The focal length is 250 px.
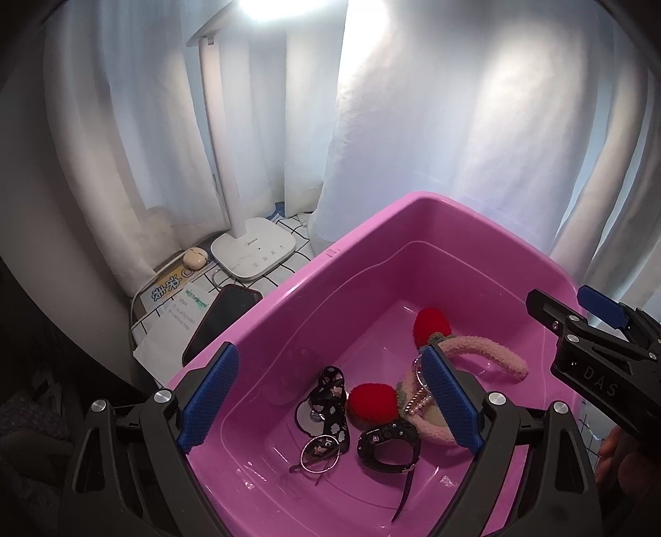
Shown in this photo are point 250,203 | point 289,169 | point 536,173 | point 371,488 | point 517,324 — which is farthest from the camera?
point 250,203

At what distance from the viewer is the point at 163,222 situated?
0.413 meters

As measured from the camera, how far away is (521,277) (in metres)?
0.238

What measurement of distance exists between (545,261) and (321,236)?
1.016ft

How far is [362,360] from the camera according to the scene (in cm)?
32.7

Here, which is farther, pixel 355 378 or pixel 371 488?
pixel 355 378

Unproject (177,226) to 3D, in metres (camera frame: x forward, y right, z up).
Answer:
(0.426, -0.302, 0.097)

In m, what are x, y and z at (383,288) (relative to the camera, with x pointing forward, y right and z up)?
(0.317, 0.067, -0.015)

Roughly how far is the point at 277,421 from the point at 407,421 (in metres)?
0.148

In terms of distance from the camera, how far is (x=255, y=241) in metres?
0.464

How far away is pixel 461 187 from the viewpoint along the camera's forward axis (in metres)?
0.268

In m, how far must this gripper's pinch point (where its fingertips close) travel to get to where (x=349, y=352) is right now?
0.215

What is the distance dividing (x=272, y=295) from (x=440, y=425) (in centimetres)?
22.8

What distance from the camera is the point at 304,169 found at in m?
0.448

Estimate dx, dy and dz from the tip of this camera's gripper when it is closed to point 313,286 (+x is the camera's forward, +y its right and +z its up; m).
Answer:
(0.062, -0.013, 0.027)

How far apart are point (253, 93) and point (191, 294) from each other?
0.378 meters

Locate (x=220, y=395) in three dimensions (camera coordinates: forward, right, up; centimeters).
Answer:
(8.9, -4.5, -4.9)

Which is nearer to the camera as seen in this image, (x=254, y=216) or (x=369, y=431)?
(x=369, y=431)

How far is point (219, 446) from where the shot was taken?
0.147 m

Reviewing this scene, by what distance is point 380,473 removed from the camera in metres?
0.227

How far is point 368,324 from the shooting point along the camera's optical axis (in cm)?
34.5

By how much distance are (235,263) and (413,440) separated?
1.258ft

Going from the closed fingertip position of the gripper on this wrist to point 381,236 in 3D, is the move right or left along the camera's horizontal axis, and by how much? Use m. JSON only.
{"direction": "right", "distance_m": 0.051}

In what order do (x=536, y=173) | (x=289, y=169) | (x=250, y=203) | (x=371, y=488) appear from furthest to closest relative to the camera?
(x=250, y=203)
(x=289, y=169)
(x=371, y=488)
(x=536, y=173)

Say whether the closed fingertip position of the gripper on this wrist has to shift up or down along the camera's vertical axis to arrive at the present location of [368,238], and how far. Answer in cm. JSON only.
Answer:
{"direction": "up", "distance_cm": 6.8}

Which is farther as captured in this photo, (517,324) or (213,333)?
(213,333)

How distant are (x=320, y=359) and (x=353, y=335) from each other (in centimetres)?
6.3
